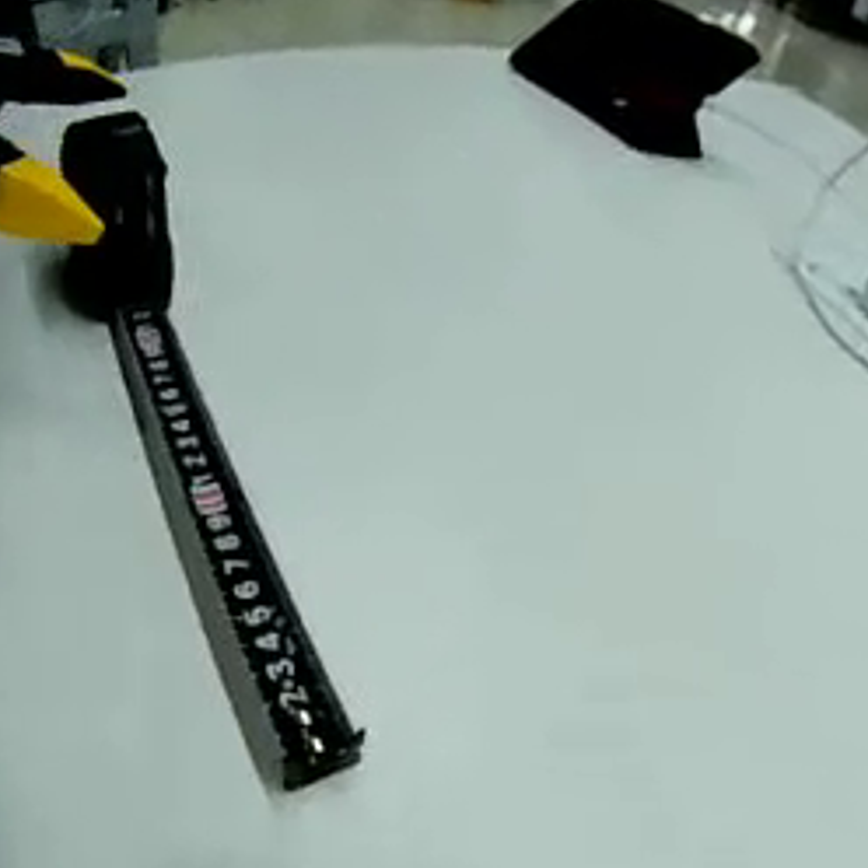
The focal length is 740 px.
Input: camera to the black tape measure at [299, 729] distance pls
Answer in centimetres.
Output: 19.9 centimetres.
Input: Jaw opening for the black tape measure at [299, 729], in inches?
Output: 1.1 inches.
